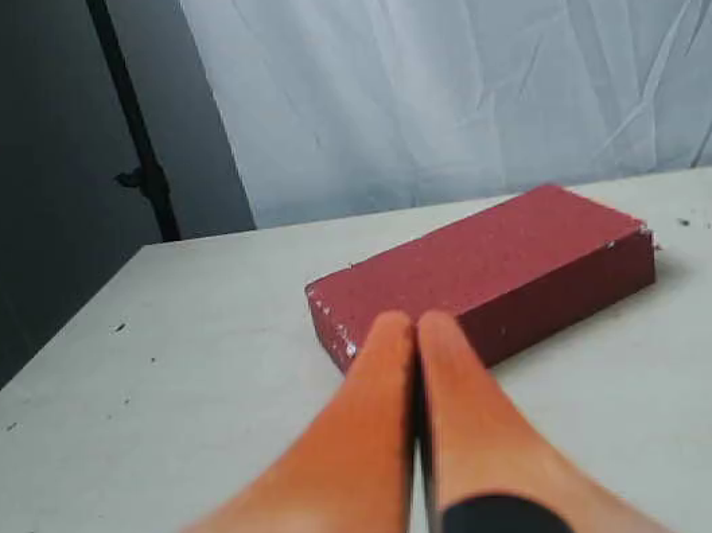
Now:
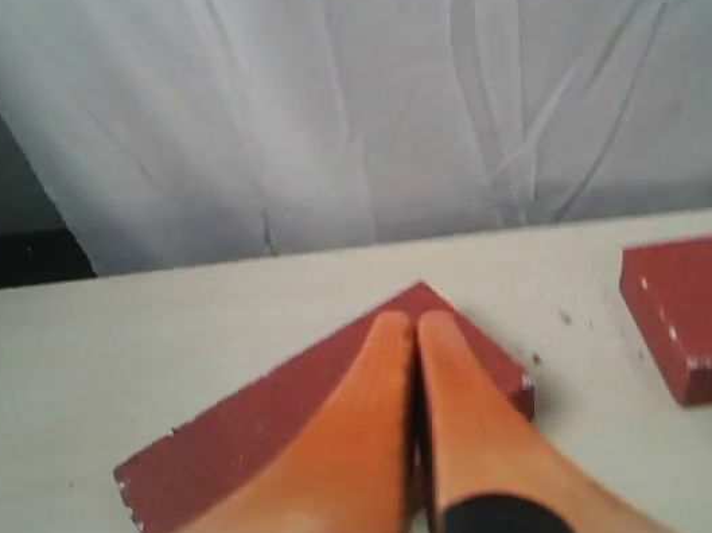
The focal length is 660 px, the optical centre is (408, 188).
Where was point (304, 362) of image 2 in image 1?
[451, 230]
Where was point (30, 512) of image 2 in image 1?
[233, 345]
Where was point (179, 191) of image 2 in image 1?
[346, 160]
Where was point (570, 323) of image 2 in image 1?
[687, 225]
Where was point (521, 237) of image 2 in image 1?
[640, 182]
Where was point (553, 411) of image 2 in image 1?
[670, 276]
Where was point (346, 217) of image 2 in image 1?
[481, 180]
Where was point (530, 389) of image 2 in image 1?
[648, 235]
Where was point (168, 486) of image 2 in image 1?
[347, 290]
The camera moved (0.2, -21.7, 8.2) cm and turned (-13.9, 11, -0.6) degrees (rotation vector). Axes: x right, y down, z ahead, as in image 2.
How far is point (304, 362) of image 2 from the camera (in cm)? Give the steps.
Same point in image 1: (451, 230)
Lens distortion: small
With the camera's turn undone = (451, 230) rotated by (13.9, -11, 0.6) degrees = (323, 68)
Shift in y = 68 - 362 = -294 px
Pixels from centre = 68 - 188 = -120 px
Depth = (focal length * move down - pixels from centre * move ahead) / shift = (660 * (-21.7) - (-120) * 8.2) / (-294) = (-14322 - (-984)) / (-294) = -13338 / (-294) = 45.4 cm
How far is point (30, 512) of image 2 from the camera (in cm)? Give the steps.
Same point in image 1: (233, 345)
Lens distortion: small
With the camera's turn undone = (233, 345) rotated by (13.9, -11, 0.6) degrees = (94, 184)
Shift in y = 184 - 512 = -328 px
Pixels from centre = 184 - 188 = -4 px
Depth = (focal length * move down - pixels from centre * move ahead) / shift = (660 * (-21.7) - (-4) * 8.2) / (-328) = (-14322 - (-32.8)) / (-328) = -14289.2 / (-328) = 43.6 cm
